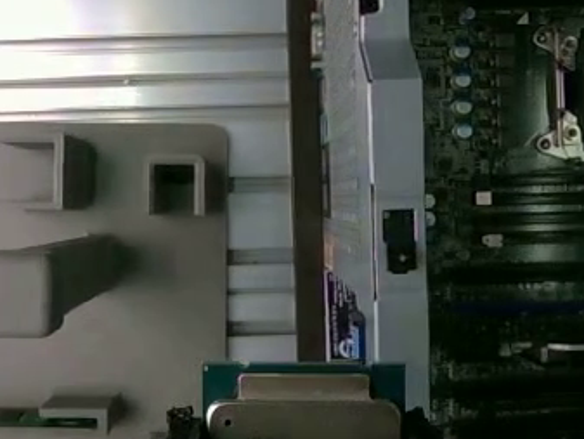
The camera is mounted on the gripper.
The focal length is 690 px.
[INFO] distance camera to point (352,243): 260 mm
[INFO] the grey fixture plate at (21,294) camera distance: 232 mm
[INFO] point (11,401) observed depth: 371 mm
[INFO] camera range to point (94,58): 373 mm
[INFO] sensor-to-point (551,394) distance: 368 mm
[INFO] distance from camera to point (200,323): 376 mm
[INFO] point (321,202) depth: 364 mm
[INFO] point (465,14) camera distance: 357 mm
